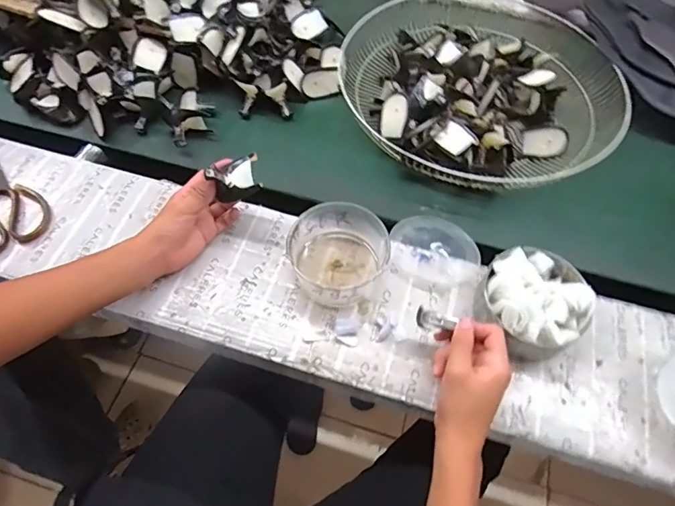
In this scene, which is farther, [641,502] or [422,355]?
[641,502]

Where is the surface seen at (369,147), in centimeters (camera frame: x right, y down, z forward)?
(4.9, -16.4, 71.6)

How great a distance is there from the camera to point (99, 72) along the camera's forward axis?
0.713 meters

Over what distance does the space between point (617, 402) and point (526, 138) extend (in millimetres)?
395

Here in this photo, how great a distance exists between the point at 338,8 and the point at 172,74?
0.385 metres

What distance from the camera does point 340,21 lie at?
3.014 feet

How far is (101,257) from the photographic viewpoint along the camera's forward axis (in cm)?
51.0

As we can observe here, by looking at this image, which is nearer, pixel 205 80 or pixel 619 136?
pixel 619 136

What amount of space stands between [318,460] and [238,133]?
3.080 ft

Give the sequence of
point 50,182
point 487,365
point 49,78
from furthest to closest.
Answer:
1. point 49,78
2. point 50,182
3. point 487,365

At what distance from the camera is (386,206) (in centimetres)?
70.8

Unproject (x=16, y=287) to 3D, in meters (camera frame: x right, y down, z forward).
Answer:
(-0.315, 0.034, 0.450)

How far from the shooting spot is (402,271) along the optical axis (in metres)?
0.584

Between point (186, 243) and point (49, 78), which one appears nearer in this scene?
point (186, 243)

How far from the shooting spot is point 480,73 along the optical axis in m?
0.725

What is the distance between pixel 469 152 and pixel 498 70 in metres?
0.211

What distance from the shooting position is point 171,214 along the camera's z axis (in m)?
0.548

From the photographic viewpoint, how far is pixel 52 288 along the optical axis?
0.469 m

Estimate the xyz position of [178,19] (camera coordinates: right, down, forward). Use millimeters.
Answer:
(-247, -364, 715)

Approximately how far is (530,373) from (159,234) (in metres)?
0.460

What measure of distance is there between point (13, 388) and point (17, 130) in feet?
1.456

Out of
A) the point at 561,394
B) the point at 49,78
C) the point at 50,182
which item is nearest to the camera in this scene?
the point at 561,394

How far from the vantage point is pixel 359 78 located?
78.8 centimetres
